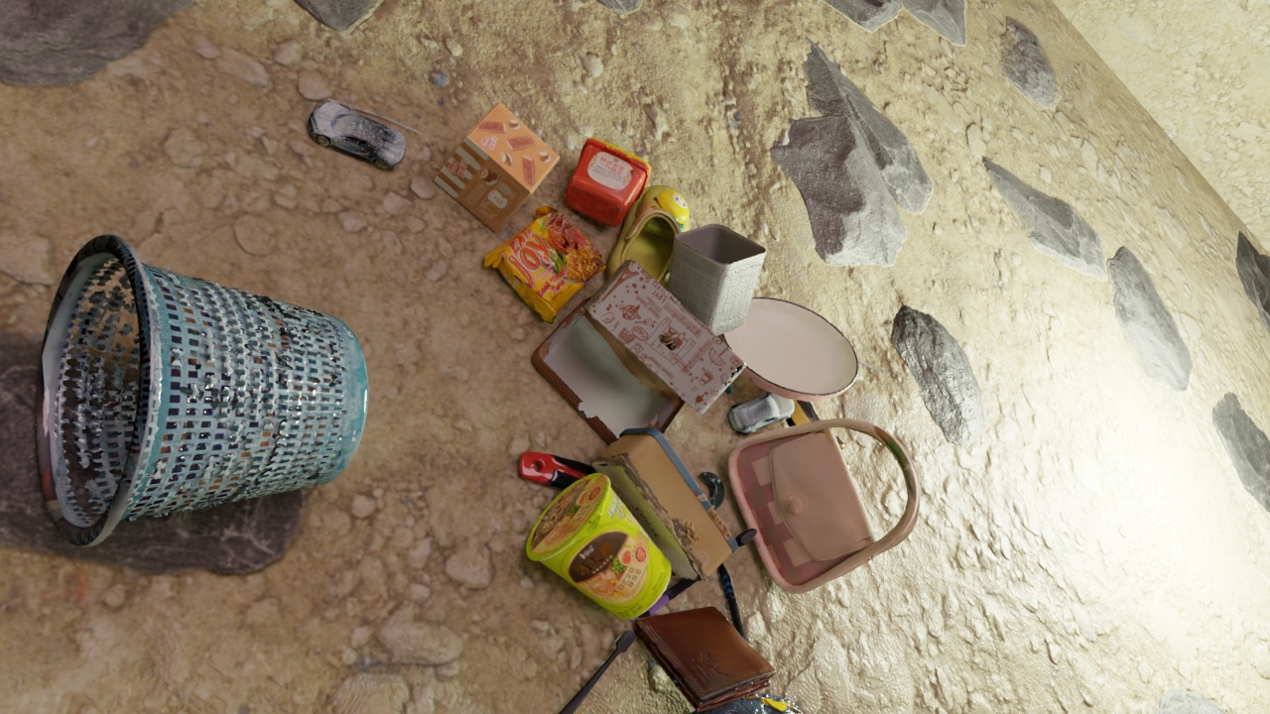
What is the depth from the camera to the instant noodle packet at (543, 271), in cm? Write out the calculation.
Edge pixels: (485, 254), (554, 320)
Actual size across the view ≈ 11.1 cm
Size in pixels = √((554 - 485)² + (320 - 254)²) = 95 px
Focal length ≈ 910 px
Depth = focal length · actual size / size in pixels = 910 · 11.1 / 95 = 106.3 cm
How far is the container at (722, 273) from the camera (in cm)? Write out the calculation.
Edge pixels: (729, 228), (697, 318)
Actual size across the view ≈ 12.0 cm
Size in pixels = √((729 - 697)² + (318 - 228)²) = 96 px
Depth = focal length · actual size / size in pixels = 910 · 12.0 / 96 = 113.8 cm
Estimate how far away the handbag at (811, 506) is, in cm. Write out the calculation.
Edge pixels: (747, 526), (908, 455)
Actual size across the view ≈ 20.3 cm
Size in pixels = √((908 - 747)² + (526 - 455)²) = 176 px
Depth = focal length · actual size / size in pixels = 910 · 20.3 / 176 = 105.0 cm
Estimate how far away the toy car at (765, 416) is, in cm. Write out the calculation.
Edge pixels: (729, 424), (794, 401)
Actual size across the view ≈ 8.8 cm
Size in pixels = √((794 - 729)² + (424 - 401)²) = 69 px
Depth = focal length · actual size / size in pixels = 910 · 8.8 / 69 = 116.1 cm
